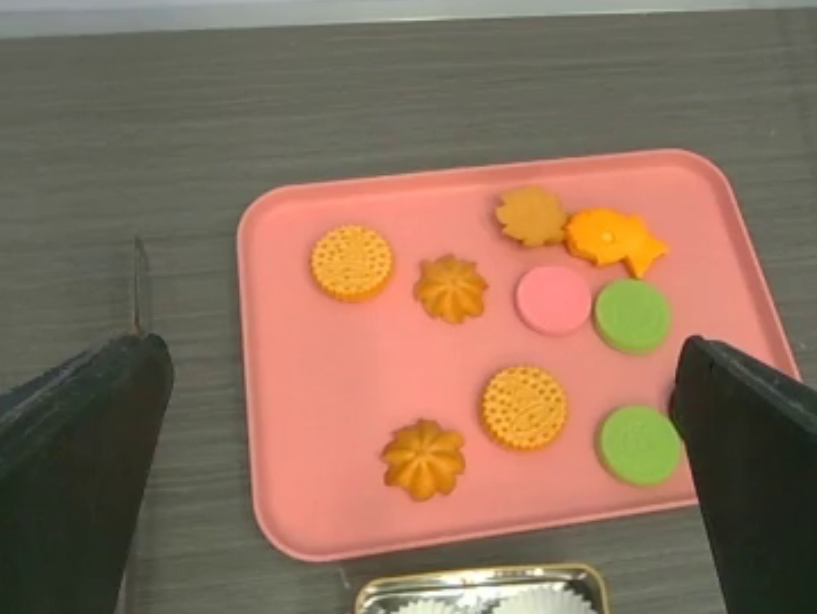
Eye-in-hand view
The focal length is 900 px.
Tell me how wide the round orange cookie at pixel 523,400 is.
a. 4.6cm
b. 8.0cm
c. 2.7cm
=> a
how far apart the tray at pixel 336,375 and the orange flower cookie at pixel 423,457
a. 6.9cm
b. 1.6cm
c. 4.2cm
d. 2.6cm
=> a
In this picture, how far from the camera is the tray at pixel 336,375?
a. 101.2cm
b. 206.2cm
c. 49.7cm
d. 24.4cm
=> c
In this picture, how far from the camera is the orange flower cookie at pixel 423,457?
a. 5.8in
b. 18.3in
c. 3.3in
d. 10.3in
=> b
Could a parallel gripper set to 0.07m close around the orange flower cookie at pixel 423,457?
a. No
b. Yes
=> b
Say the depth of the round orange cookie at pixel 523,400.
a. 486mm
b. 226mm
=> a
